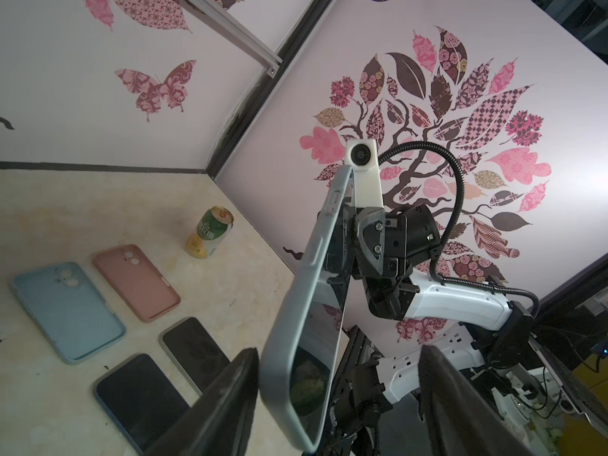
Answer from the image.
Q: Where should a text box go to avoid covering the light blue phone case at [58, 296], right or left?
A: right
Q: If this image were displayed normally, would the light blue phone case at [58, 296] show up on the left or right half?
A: left
